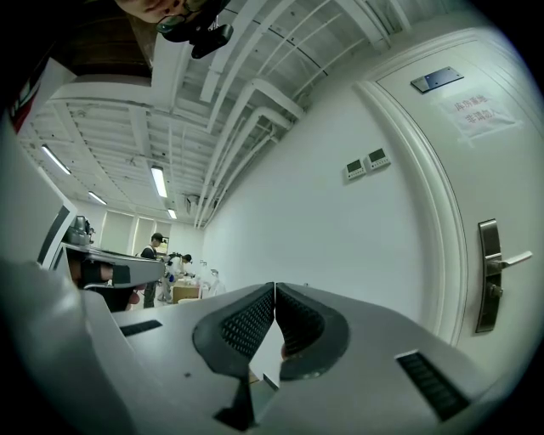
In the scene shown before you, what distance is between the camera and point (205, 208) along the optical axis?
10.613 feet

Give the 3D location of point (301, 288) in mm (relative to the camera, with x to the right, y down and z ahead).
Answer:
(21, 53, 91)

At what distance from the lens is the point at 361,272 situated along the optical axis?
44.6 centimetres

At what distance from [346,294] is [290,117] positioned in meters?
1.48

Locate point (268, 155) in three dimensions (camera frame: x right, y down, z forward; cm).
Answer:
(-6.9, -75.4, 141.5)

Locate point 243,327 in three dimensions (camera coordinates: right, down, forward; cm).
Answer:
(-1.8, 6.6, 6.3)

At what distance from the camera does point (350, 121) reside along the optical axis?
1.906 ft

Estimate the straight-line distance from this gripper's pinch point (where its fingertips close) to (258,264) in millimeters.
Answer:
1083

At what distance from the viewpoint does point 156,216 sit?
4.21 m

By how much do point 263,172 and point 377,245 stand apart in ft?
4.27

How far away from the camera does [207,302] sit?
6.6cm

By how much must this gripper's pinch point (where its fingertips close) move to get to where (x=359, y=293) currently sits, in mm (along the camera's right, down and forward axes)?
(359, 253, 320)

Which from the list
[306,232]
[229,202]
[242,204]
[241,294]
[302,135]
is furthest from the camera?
[229,202]

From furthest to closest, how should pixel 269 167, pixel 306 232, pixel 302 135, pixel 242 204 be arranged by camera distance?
1. pixel 242 204
2. pixel 269 167
3. pixel 302 135
4. pixel 306 232

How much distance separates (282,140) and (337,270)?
1.25 m

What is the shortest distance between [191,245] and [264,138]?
5.10 metres

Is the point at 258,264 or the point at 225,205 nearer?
the point at 258,264

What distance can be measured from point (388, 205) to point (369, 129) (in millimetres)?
414

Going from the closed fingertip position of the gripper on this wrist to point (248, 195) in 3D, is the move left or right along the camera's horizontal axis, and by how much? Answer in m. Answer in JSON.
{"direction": "left", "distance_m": 0.328}

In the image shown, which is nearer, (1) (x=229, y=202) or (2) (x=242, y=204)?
(2) (x=242, y=204)

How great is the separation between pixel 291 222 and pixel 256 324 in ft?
2.67

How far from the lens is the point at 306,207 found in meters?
0.78

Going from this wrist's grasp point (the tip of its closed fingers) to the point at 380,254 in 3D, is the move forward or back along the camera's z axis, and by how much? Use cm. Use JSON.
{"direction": "forward", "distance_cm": 29.6}

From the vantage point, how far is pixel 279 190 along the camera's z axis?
3.525 ft

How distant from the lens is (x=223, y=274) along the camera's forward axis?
2.02m

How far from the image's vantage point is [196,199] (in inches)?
129.96

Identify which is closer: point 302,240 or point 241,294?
point 241,294
